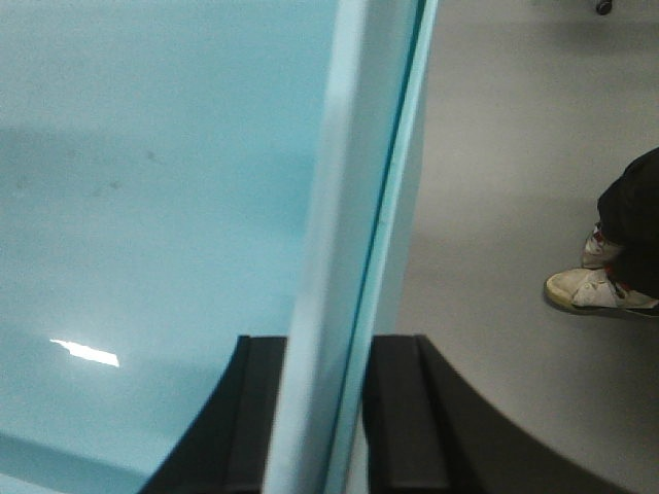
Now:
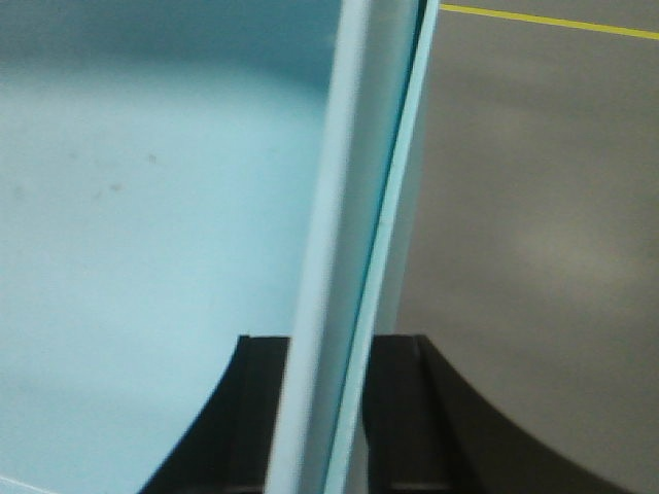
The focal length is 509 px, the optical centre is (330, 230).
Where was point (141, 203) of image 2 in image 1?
[134, 203]
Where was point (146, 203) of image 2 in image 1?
[139, 203]
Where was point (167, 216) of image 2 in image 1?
[160, 216]
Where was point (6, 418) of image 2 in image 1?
out of view
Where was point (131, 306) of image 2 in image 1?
[124, 308]
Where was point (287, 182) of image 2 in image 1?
[283, 182]
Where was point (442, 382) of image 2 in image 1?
on the gripper
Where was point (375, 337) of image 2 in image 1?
on the gripper
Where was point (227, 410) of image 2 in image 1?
on the gripper
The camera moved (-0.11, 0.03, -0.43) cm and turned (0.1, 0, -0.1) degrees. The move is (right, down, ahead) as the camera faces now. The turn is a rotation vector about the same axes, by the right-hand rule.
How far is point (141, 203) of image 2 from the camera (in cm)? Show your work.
Match in image 1: (134, 203)
Lens distortion: small
With the camera's turn undone = (134, 203) rotated by (-0.1, 0, 0.1) degrees = (134, 204)
Disparity in x = 134 − 141 = -7 px, too small to triangulate
Estimated depth ≈ 21.2 cm
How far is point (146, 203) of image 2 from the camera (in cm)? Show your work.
Match in image 1: (139, 203)
Lens distortion: small
With the camera's turn undone = (139, 203) rotated by (-0.1, 0, 0.1) degrees = (139, 204)
Disparity in x = 139 − 146 = -7 px, too small to triangulate
Estimated depth ≈ 21.1 cm
